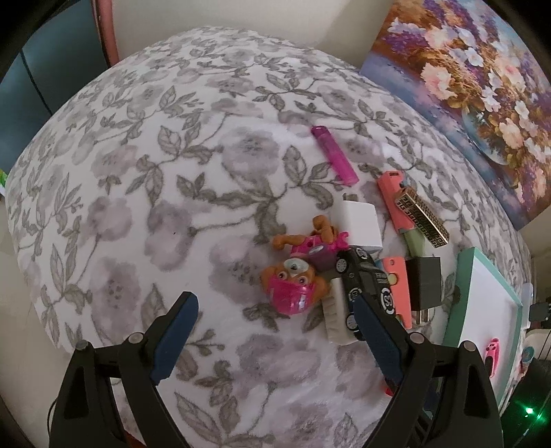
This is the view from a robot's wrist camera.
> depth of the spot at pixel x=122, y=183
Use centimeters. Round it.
Roughly 18cm from the viewpoint.
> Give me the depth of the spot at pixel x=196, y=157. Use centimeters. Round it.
Around 20cm.
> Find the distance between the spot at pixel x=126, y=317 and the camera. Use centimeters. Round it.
Looks like 14cm.
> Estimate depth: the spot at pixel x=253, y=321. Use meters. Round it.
Somewhere near 0.16m.
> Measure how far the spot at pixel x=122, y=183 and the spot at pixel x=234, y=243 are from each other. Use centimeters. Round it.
Just about 14cm.
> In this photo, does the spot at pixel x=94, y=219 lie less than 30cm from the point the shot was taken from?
yep
